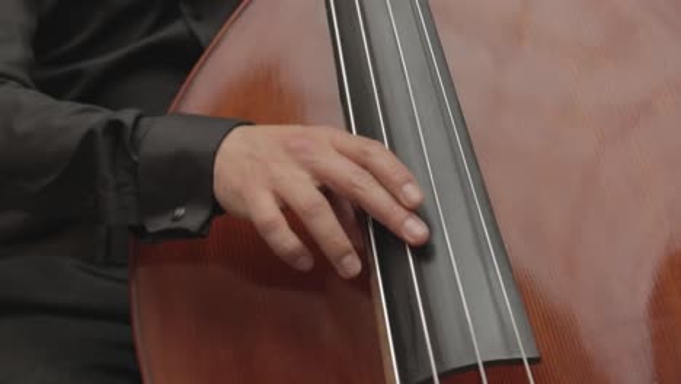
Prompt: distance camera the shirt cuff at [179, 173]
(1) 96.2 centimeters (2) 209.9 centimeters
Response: 1

